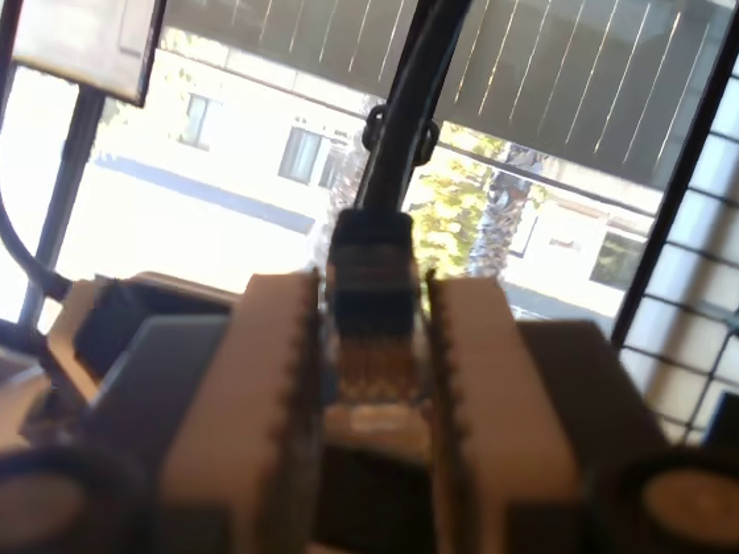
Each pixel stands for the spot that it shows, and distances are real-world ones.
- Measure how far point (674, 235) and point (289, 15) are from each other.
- 146 centimetres
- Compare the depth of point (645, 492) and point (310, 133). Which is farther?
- point (310, 133)
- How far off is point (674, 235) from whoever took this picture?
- 251 centimetres
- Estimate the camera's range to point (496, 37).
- 267 centimetres
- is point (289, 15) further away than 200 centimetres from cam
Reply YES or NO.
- YES
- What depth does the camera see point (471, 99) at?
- 270 centimetres
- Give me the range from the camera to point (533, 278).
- 269 centimetres
